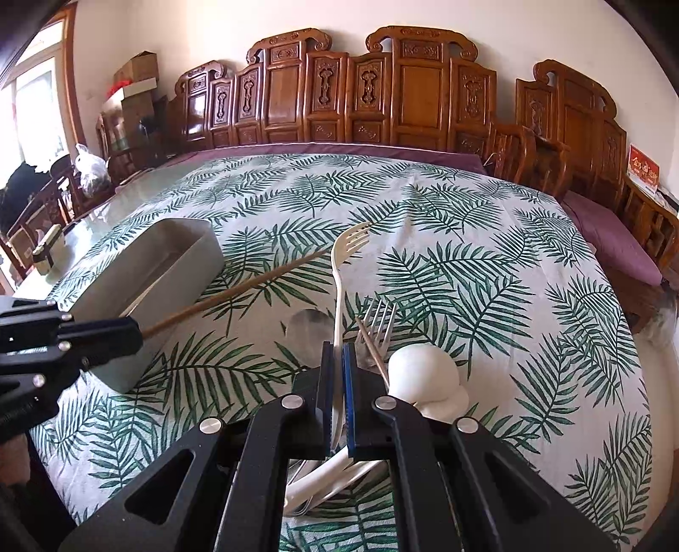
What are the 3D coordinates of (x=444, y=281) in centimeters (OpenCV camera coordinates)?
(11.0, -0.6, 25.5)

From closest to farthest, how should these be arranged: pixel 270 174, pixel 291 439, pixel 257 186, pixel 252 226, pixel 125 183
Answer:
pixel 291 439
pixel 252 226
pixel 257 186
pixel 270 174
pixel 125 183

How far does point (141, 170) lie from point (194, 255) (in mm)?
1709

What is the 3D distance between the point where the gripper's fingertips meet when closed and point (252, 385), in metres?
0.095

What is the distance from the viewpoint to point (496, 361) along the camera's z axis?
0.603ft

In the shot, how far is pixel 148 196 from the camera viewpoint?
0.537 metres

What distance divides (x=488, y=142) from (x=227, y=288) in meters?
1.176

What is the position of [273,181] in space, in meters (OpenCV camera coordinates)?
(-0.126, -0.205, 0.473)

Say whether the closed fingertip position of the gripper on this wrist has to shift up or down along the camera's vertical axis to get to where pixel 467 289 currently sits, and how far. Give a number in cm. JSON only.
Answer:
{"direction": "up", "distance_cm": 3.3}

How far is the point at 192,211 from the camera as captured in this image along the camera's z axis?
0.417 meters

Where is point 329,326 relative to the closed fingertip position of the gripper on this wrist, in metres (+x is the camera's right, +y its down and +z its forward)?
(-0.008, -0.004, 0.086)

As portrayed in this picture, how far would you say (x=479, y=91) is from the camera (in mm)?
786

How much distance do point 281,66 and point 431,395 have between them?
5.093 feet

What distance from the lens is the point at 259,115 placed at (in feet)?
3.910

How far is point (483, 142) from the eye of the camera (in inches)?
35.57

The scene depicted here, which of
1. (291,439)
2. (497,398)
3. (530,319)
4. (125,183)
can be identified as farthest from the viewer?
(125,183)

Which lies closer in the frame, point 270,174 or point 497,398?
point 497,398

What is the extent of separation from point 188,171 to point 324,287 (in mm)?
677

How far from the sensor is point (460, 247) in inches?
11.68

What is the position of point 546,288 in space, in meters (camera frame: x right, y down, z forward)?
(0.248, 0.002, 0.238)

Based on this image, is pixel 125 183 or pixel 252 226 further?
pixel 125 183

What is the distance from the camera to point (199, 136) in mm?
1373

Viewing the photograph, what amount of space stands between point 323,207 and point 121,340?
0.328m

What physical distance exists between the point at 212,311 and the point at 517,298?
316mm

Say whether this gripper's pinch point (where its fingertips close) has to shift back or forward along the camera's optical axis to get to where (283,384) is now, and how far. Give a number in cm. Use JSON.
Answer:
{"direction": "forward", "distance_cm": 5.5}

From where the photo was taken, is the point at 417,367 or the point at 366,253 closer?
the point at 417,367

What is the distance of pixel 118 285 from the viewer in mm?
240
